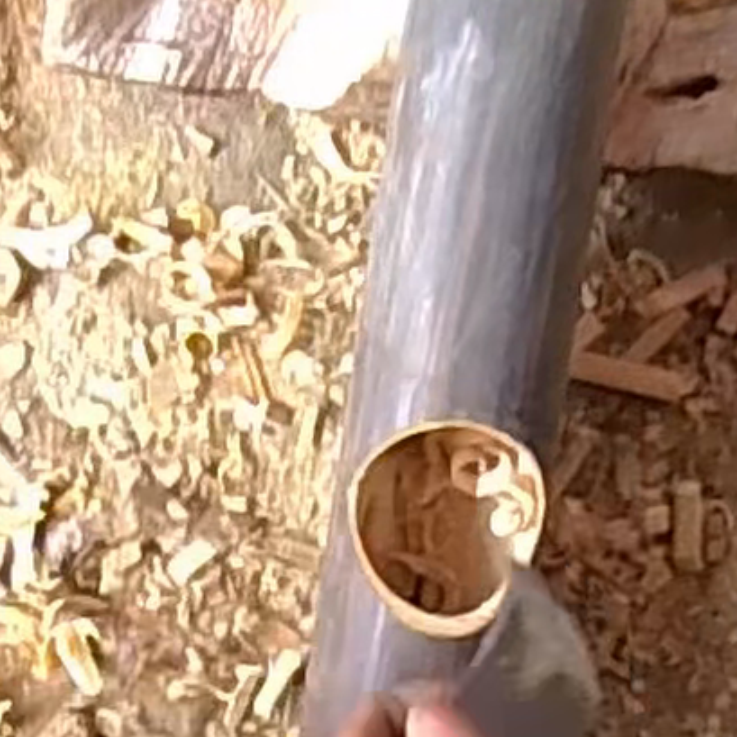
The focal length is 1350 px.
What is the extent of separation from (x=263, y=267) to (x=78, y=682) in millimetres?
170

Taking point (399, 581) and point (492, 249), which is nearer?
point (492, 249)

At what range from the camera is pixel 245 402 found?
52.0 cm

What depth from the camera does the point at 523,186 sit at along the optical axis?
42.4cm

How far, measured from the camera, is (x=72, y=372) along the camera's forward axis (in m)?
0.511

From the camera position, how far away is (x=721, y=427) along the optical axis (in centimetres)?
54.9

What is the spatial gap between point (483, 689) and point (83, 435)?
196 millimetres

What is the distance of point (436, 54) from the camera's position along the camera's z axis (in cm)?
42.4

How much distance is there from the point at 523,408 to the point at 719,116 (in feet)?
0.515

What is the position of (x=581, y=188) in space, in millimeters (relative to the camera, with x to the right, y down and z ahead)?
(69, -59, 436)

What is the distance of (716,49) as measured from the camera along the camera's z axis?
517 mm

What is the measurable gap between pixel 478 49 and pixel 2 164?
192 mm

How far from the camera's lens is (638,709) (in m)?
0.546

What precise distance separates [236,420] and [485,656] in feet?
0.523

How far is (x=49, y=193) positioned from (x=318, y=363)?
121 millimetres

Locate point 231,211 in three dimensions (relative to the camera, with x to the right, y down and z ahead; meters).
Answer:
(-0.053, -0.060, 0.515)

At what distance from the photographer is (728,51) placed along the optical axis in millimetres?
515

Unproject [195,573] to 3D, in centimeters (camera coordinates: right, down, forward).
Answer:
(-6.6, 7.8, 52.0)

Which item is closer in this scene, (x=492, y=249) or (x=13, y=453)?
(x=492, y=249)

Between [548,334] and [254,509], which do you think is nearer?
[548,334]

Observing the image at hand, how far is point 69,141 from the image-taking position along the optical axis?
509mm
